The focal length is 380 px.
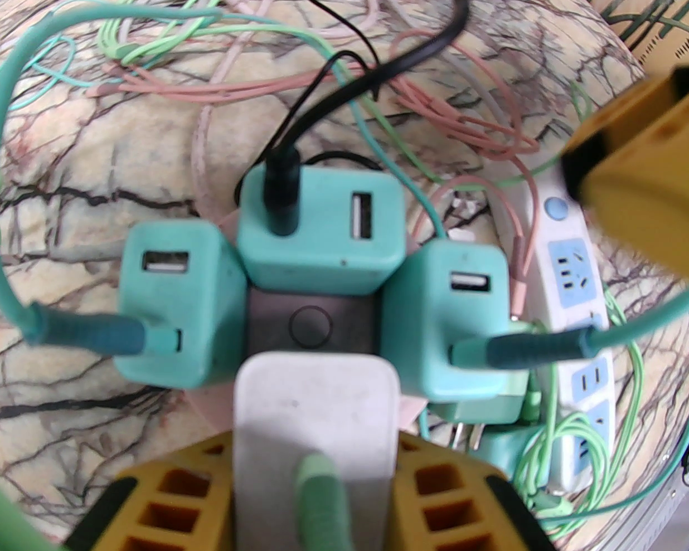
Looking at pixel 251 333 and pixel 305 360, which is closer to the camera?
pixel 305 360

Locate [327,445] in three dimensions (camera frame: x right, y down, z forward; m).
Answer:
(-0.003, 0.032, 0.064)

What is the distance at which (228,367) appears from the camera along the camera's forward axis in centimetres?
9.0

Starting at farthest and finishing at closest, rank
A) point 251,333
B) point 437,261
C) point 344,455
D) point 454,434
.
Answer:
1. point 454,434
2. point 251,333
3. point 437,261
4. point 344,455

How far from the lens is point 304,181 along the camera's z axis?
8.5 cm

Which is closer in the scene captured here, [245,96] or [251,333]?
[251,333]

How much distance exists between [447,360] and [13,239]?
204 millimetres

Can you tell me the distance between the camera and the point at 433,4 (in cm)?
23.8

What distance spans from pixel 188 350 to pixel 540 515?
166mm

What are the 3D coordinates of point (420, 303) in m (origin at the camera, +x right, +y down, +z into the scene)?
(0.018, 0.007, 0.086)

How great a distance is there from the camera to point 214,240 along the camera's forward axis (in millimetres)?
79

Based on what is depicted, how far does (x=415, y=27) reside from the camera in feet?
0.723

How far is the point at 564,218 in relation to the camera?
0.169m

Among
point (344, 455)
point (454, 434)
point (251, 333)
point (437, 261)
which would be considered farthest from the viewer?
point (454, 434)

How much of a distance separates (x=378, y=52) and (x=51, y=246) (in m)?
0.222

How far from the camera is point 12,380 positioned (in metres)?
0.117

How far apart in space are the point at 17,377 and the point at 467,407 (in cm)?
20.6

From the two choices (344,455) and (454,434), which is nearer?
(344,455)

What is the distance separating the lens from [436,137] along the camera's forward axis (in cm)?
19.6

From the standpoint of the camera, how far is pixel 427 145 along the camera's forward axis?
0.194 m

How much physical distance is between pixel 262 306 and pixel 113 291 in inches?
3.30

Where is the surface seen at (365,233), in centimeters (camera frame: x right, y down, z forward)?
(0.5, -1.0, 8.6)
